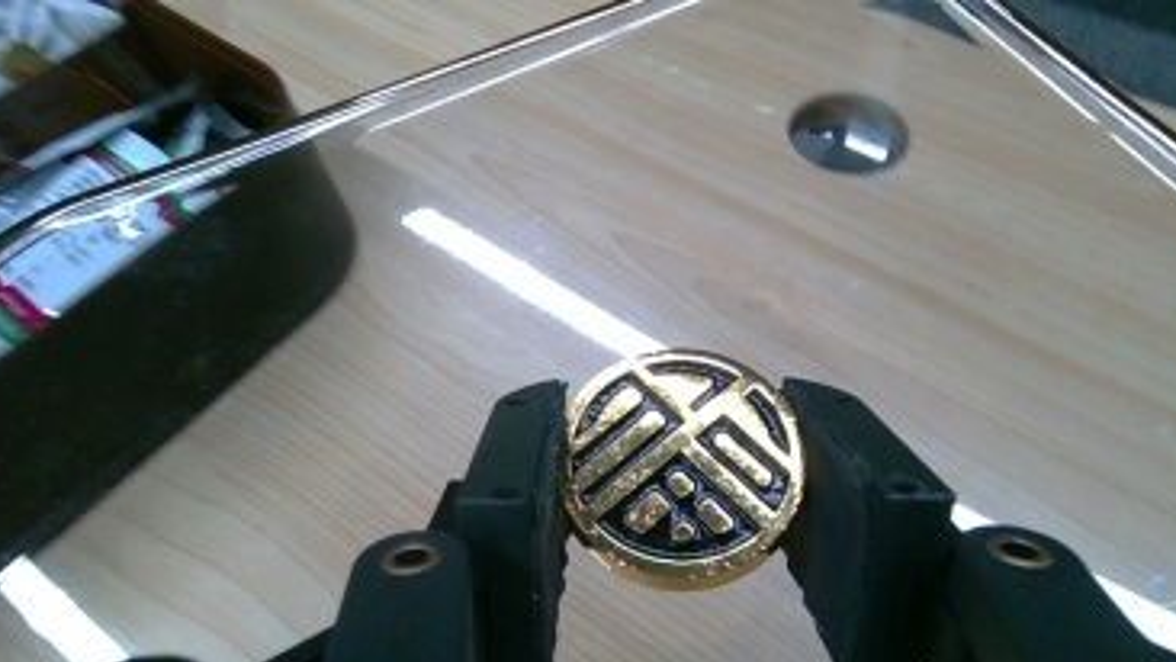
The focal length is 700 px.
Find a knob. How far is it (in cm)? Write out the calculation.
Position in the image: (846, 133)
Opposite edges: (788, 134), (907, 134)
Span in pixels = 907 − 788 = 119 px
Physical span ≈ 4.9 cm
Distance from the camera = focal length × physical span / span in pixels = 700 × 4.9 / 119 = 28.8 cm
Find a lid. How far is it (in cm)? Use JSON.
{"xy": [416, 339], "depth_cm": 25.3}
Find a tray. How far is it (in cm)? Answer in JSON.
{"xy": [126, 290], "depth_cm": 19.8}
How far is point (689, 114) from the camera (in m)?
0.305
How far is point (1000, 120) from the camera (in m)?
0.293
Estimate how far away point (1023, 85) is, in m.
0.303
